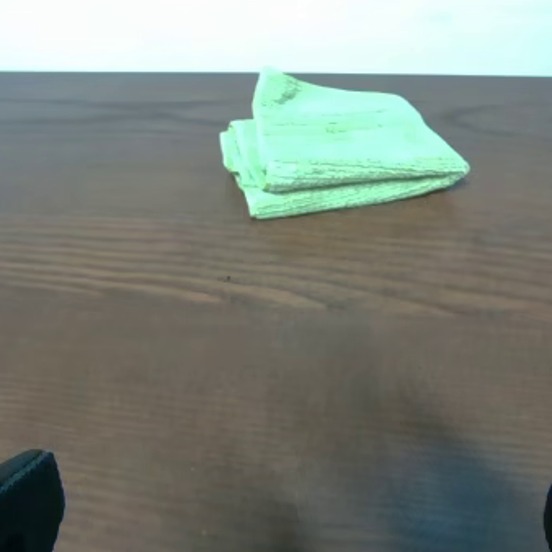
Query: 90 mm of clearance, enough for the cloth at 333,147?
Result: No.
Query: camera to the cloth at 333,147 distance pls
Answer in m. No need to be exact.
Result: 0.38
